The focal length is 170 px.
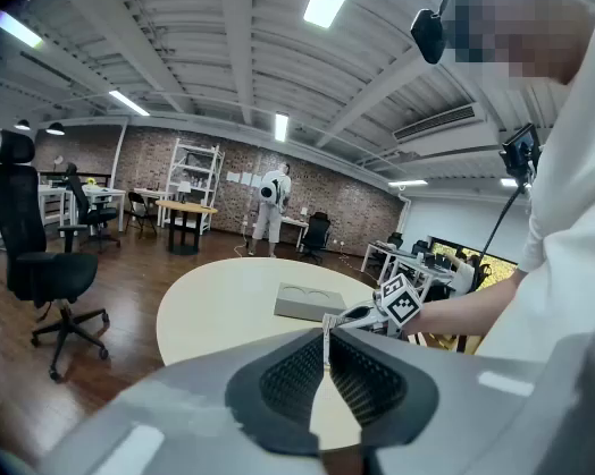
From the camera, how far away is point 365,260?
3.544 m

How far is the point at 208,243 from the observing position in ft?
10.695

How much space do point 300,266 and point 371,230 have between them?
13.980 ft

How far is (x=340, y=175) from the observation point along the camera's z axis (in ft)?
13.952

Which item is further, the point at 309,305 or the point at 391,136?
the point at 391,136

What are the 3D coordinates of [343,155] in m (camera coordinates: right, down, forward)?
(1.162, -2.149, 4.109)

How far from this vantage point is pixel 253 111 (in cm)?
312.0

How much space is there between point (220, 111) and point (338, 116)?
9.208 feet

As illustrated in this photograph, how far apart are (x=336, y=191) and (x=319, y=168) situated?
0.737 m

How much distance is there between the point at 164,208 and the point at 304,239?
3237 mm

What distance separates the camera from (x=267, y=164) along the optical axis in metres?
4.012

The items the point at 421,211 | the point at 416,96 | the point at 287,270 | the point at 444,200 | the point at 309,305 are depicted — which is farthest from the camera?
the point at 421,211

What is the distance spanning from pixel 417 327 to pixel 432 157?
3.288 m

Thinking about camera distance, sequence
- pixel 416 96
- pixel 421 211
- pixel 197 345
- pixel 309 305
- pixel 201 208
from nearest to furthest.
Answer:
pixel 197 345, pixel 309 305, pixel 416 96, pixel 201 208, pixel 421 211

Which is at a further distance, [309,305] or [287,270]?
[287,270]

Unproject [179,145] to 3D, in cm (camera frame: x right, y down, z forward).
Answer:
(-258.4, -196.7, 315.0)

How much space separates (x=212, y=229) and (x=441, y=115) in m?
4.858

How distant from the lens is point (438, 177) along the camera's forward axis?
10.908 ft

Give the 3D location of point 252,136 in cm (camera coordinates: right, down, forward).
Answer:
(-111.8, -241.3, 376.3)

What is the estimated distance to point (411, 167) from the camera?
134.24 inches

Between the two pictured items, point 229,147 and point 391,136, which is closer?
point 391,136

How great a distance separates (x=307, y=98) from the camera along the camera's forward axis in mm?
2347

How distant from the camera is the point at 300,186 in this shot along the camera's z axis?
4.174 metres
